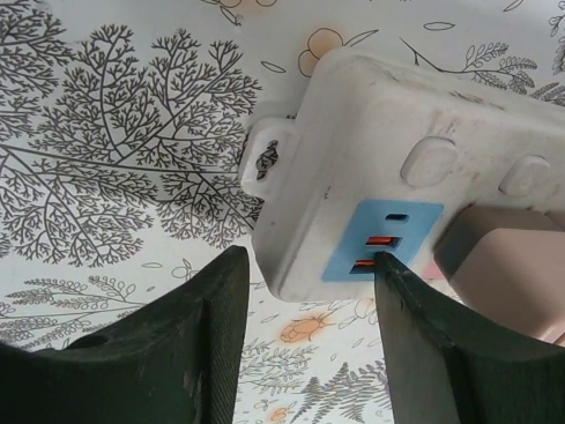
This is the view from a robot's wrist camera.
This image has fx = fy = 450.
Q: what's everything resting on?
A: a white surface with a botanical print
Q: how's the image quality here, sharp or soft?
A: a bit soft and grainy
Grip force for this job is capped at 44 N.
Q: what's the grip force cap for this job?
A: 44 N
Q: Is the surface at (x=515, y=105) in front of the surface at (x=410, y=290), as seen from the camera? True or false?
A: false
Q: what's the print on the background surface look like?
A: It has dark line-drawn leafy branches with some peach-orange accents on white.
